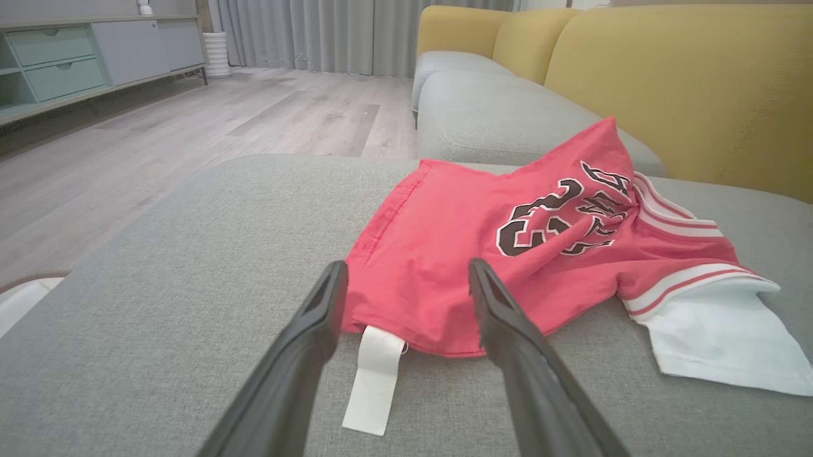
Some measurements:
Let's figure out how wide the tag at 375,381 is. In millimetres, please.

26 mm

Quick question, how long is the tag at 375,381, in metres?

0.058 m

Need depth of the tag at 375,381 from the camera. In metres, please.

0.192 m

